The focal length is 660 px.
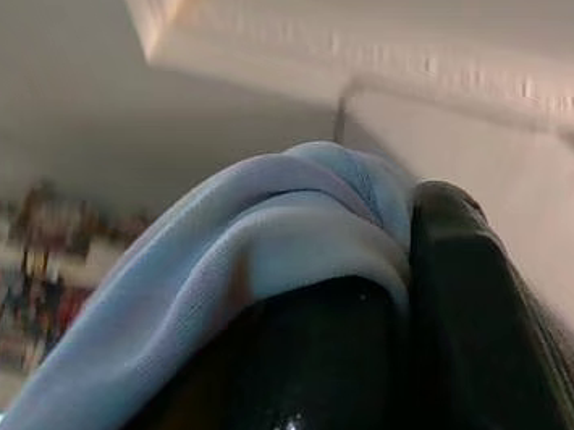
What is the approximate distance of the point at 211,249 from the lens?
0.069 m

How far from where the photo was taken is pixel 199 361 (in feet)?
0.218

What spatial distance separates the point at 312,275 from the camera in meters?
0.062

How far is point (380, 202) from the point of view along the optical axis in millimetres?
85

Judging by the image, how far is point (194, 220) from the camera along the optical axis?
77 mm

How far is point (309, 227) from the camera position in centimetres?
7.1

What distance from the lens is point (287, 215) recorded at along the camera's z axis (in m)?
0.072

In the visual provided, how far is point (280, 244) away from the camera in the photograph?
0.068 metres
